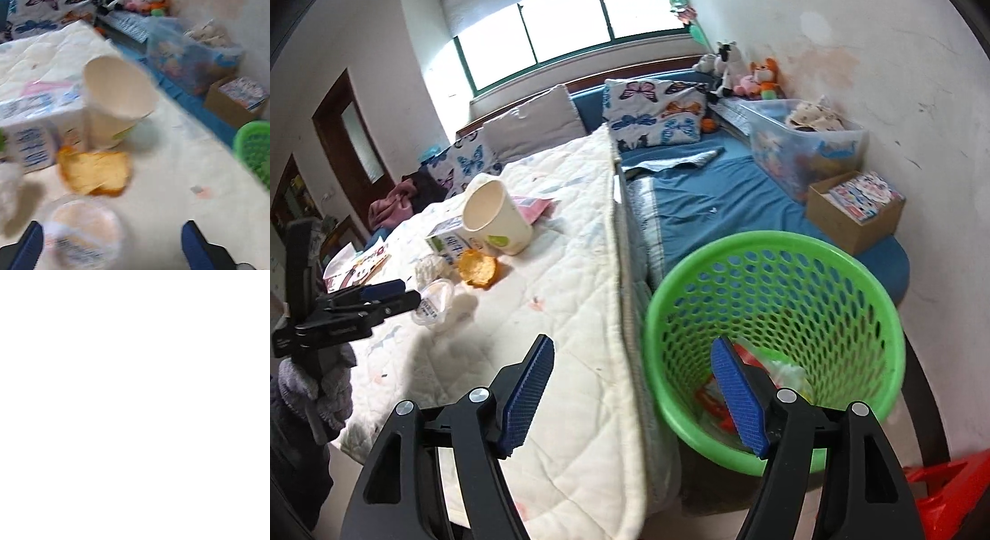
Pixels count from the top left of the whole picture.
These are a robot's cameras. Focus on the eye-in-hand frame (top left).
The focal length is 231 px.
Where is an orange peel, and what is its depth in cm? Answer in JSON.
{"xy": [96, 172], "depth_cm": 21.9}
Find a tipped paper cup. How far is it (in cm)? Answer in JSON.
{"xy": [119, 97], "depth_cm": 20.8}
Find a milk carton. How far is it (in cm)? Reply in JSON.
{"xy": [24, 137], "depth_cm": 19.2}
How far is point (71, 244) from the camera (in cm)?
14.7
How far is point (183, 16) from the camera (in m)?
1.073
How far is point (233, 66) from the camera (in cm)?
87.4
